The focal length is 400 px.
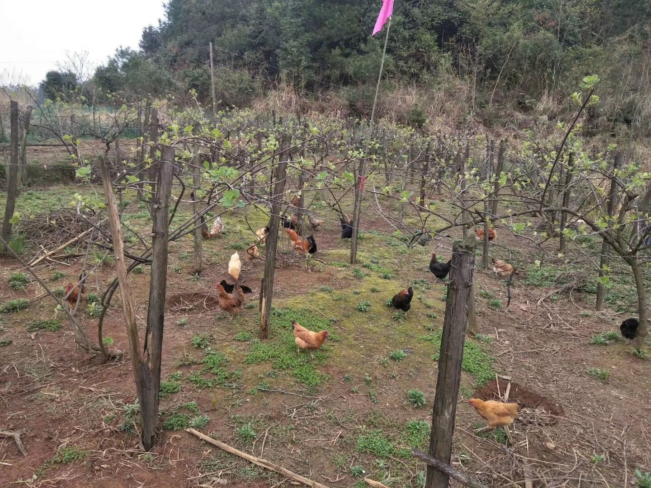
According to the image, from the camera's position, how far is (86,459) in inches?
109

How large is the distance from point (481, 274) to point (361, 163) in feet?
9.91

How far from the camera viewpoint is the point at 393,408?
3631 mm

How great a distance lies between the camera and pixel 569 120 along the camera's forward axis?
19.5m

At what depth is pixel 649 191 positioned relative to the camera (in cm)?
571

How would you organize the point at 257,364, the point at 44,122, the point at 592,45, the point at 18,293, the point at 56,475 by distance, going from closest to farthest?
the point at 56,475 < the point at 257,364 < the point at 18,293 < the point at 44,122 < the point at 592,45

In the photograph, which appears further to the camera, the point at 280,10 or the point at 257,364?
the point at 280,10

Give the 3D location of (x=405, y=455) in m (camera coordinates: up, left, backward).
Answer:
(-1.65, -0.62, -3.11)

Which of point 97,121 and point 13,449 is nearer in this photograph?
point 13,449

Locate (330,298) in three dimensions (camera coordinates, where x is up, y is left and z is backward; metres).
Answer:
(-0.76, -0.07, -5.56)

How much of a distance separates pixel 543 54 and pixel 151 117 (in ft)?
77.9

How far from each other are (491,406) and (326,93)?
23726mm

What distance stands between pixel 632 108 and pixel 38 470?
23.5m

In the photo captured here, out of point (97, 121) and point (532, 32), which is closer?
point (97, 121)

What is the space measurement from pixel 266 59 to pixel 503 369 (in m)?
26.9

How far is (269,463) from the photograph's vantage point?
9.44ft

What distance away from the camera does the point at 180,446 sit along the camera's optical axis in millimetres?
2977

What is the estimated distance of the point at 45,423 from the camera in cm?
305

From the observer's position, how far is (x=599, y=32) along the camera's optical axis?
24.2 m

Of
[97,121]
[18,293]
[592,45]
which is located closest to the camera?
[18,293]

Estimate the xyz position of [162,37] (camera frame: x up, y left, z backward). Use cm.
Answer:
(1717, 1352, -3309)

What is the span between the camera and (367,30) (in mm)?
24984

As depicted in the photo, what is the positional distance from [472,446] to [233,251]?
4923 mm
